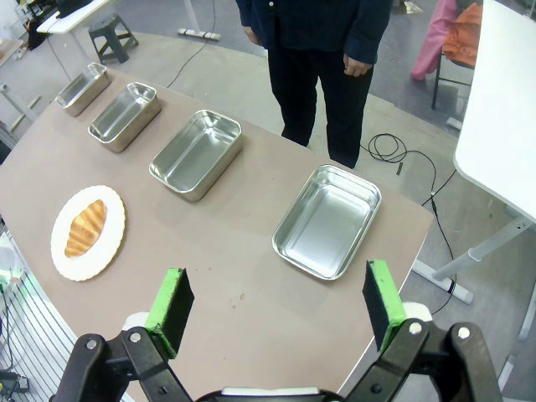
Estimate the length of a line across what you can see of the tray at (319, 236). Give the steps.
True size ≈ 13.4 cm
Edge pixels: (293, 203), (362, 239)
Size in the image = sqrt((362 - 293)^2 + (239 - 203)^2) = 78 px
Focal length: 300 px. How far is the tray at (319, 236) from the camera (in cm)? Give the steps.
Distance = focal length * true size / size in the image = 300 * 13.4 / 78 = 51.5 cm
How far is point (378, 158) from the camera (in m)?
1.584
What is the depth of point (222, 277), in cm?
51.4
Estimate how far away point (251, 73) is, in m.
2.053
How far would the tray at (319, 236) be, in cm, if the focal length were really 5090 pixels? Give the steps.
Distance = focal length * true size / size in the image = 5090 * 13.4 / 78 = 874.4 cm
